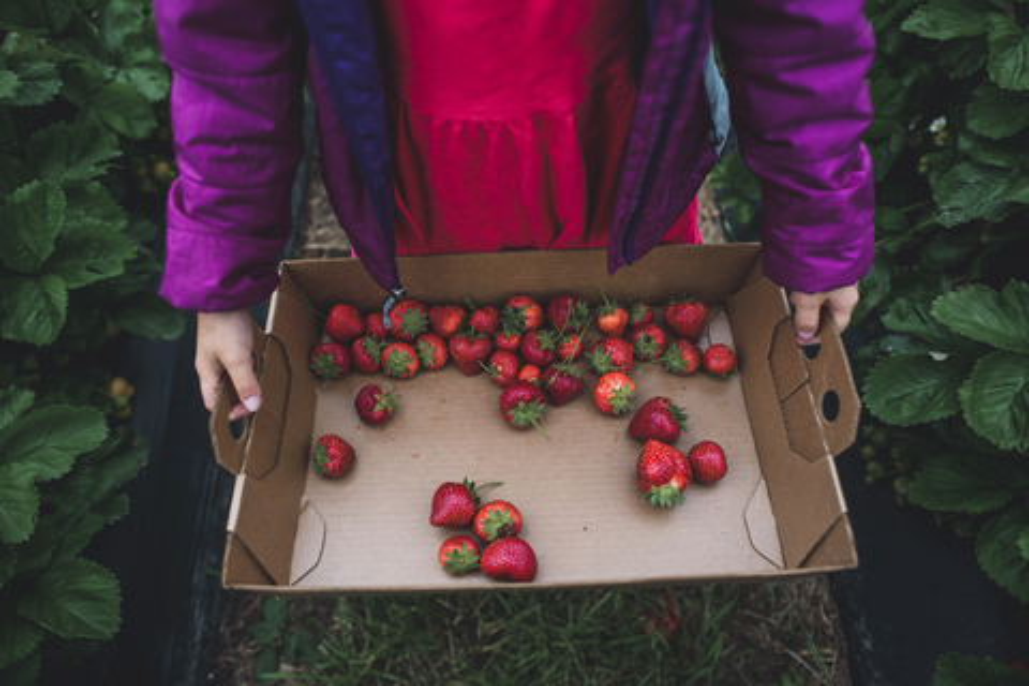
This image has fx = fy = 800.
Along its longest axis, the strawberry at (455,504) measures 0.05 m.
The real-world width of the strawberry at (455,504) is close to 0.03 m.
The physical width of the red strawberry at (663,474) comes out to 0.04 m.
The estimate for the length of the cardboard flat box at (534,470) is 0.44 m.
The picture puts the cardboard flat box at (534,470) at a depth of 0.57 m.
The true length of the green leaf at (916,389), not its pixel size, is 0.07 m.
